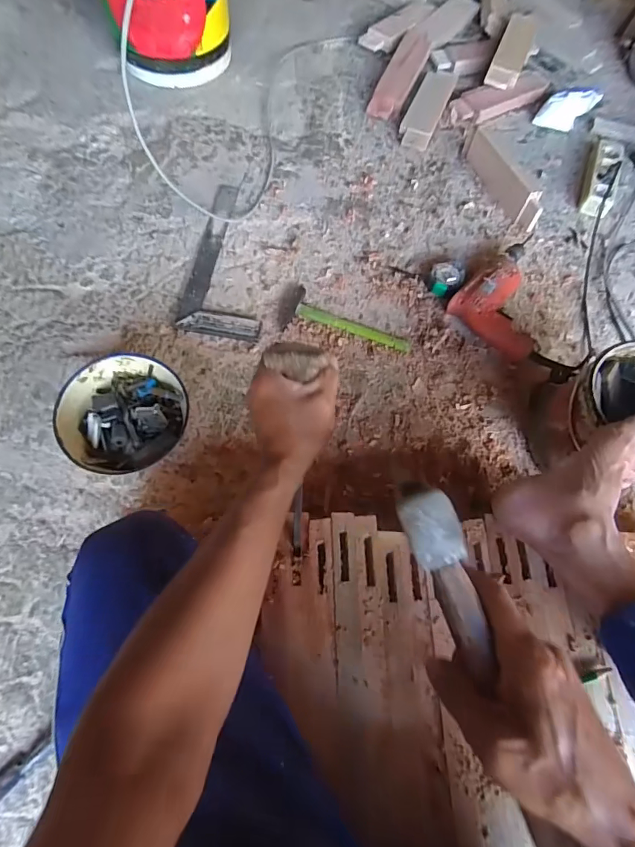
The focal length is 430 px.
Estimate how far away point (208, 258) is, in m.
0.842
